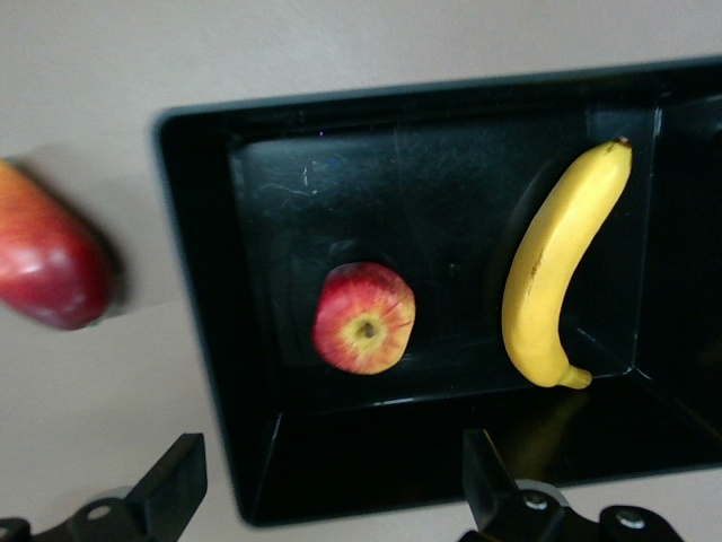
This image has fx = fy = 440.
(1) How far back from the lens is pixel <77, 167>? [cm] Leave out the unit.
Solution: 29.1
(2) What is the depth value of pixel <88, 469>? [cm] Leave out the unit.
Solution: 36.2
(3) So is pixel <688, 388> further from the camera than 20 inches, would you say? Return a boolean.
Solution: False
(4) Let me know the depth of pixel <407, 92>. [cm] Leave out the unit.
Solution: 21.0
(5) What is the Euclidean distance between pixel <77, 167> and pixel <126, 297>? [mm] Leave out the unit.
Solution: 95
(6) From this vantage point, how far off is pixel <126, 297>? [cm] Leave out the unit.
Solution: 32.0
